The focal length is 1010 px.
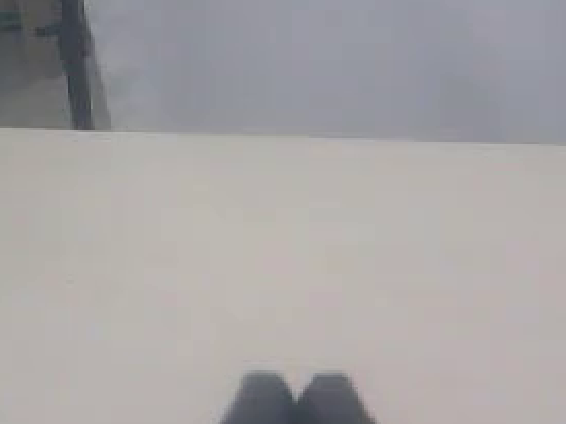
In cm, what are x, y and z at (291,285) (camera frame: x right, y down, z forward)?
(0.4, 3.8, 52.2)

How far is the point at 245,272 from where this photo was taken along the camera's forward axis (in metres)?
0.53

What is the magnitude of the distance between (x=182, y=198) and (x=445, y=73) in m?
0.30

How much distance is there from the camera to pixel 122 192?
620 millimetres

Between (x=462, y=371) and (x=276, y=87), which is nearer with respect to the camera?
(x=462, y=371)

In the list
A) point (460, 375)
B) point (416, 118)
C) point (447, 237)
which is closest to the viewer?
point (460, 375)

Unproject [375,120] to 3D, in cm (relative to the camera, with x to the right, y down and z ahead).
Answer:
(7.8, -7.7, 84.4)

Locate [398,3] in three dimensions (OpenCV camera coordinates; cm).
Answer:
(9.2, -16.7, 80.3)

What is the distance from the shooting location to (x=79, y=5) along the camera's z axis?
3.090 feet

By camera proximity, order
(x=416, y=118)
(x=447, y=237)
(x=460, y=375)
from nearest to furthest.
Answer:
(x=460, y=375)
(x=447, y=237)
(x=416, y=118)

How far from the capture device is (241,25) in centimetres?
84.9

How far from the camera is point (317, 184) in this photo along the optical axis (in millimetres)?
622

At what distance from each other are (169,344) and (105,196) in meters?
0.16

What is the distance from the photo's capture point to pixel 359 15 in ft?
2.67

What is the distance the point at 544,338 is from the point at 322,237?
142 mm

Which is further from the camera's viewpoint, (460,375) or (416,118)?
(416,118)

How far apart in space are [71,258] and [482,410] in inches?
9.54

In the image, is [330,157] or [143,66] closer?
[330,157]

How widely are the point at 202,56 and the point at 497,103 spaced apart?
254mm

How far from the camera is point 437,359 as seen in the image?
0.46 metres

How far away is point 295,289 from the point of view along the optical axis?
1.700ft

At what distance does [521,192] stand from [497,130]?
0.717 ft

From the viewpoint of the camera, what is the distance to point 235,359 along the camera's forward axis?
0.47 m
